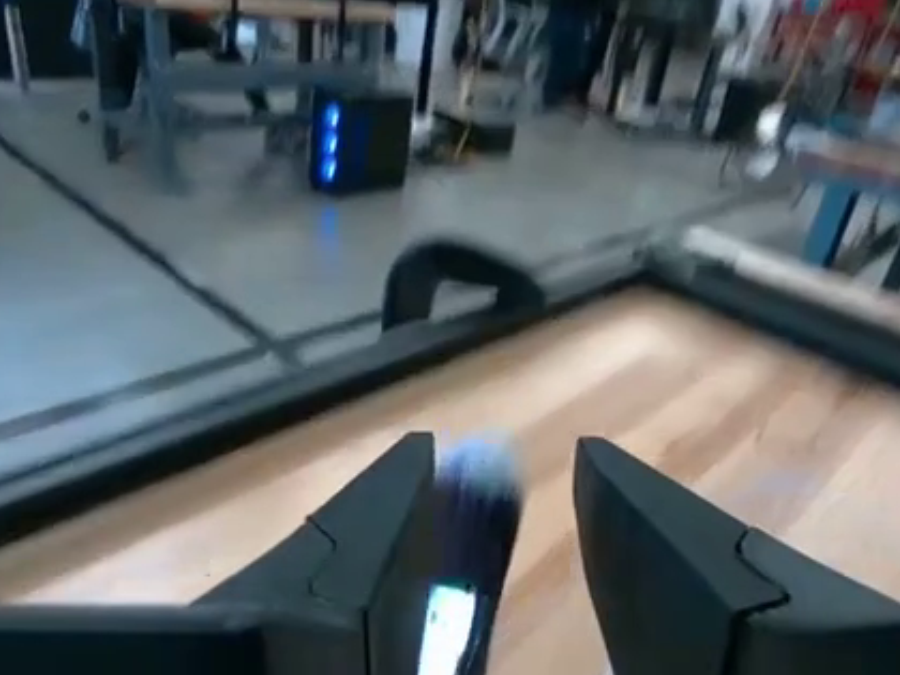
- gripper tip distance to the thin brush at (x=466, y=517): 1.3 cm
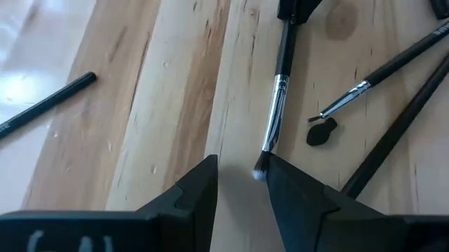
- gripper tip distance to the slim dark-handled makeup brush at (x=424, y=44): 11.2 cm
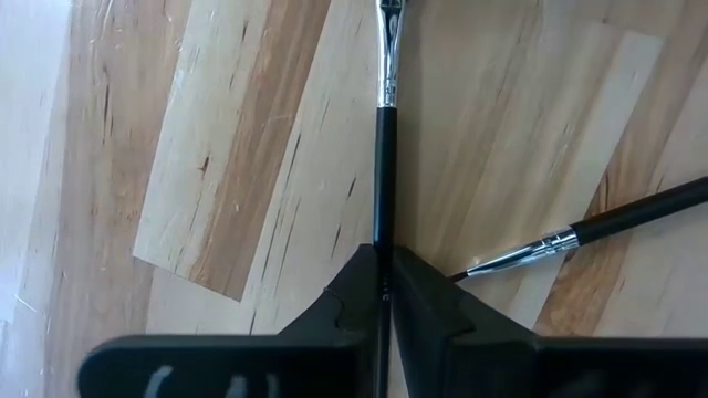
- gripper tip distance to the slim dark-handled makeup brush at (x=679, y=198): 7.6 cm
